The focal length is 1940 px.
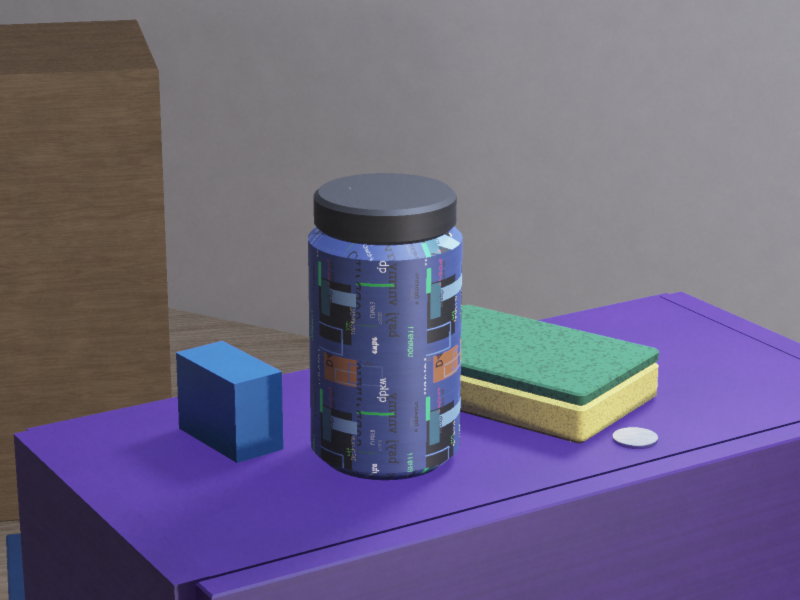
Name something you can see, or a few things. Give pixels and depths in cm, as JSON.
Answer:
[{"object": "sponge", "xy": [550, 375], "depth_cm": 86.5}, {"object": "block", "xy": [230, 401], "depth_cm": 82.7}]

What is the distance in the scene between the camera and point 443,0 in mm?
4056

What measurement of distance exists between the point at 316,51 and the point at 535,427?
3448 millimetres

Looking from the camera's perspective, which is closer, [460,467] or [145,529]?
[145,529]

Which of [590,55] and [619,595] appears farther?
[590,55]

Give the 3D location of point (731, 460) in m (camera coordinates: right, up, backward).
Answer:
(0.144, -0.070, -0.843)

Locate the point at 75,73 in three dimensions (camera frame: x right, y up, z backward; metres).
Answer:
(-0.556, 0.388, -3.314)

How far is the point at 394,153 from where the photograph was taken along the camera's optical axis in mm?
4225

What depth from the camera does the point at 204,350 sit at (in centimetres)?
86.0

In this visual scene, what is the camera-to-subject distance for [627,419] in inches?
34.67

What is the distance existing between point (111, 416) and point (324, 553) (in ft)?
0.563

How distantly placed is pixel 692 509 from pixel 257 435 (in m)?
0.191

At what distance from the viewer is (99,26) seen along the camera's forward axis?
369.1 cm

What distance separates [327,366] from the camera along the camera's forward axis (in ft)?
2.641

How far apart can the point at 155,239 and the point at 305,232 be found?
39.10 inches

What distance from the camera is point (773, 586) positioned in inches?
34.65

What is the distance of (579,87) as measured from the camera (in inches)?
155.80

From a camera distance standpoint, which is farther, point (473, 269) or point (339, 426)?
point (473, 269)
